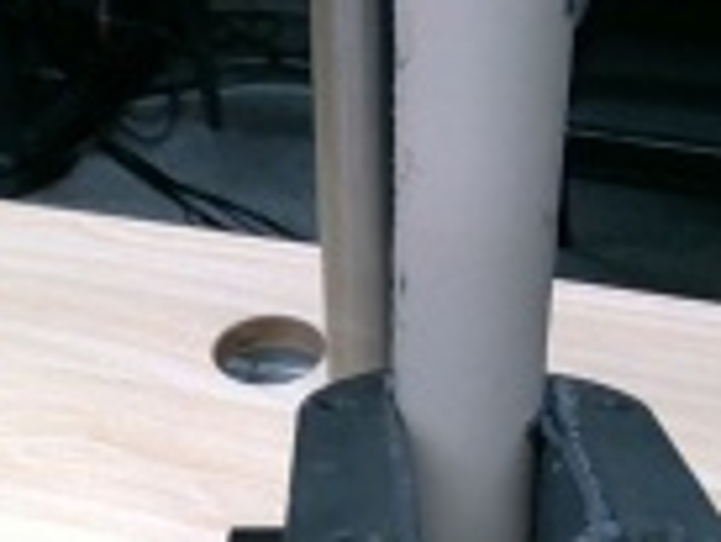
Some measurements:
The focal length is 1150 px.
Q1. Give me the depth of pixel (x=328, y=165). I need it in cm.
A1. 21.0

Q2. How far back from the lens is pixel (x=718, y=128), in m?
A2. 1.163

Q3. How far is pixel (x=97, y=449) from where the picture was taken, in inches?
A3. 18.1

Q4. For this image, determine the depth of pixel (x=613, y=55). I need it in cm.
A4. 126.1

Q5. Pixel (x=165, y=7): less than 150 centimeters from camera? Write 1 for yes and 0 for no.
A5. 0

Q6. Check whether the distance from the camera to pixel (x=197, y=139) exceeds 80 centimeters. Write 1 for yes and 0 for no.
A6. 1

